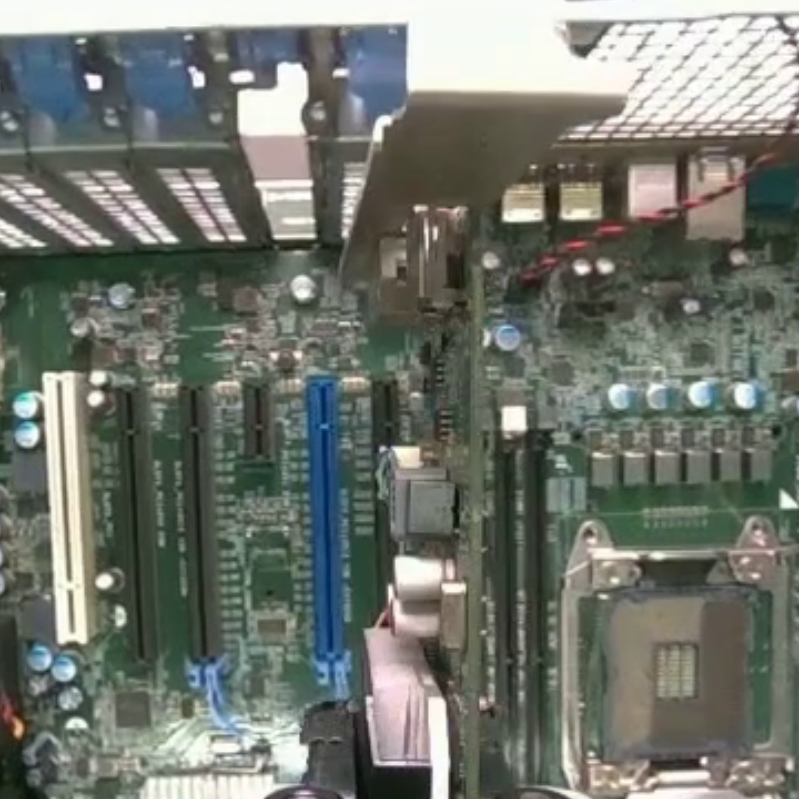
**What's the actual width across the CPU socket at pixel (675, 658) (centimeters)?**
The width of the CPU socket at pixel (675, 658) is 7.7 centimeters.

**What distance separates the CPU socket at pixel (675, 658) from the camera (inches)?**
From the viewpoint of this photo, the CPU socket at pixel (675, 658) is 11.5 inches away.

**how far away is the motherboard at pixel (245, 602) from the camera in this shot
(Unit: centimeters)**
The motherboard at pixel (245, 602) lies at roughly 28.9 centimeters from the camera.

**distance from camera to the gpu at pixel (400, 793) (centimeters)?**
The depth of the gpu at pixel (400, 793) is 11.8 centimeters.

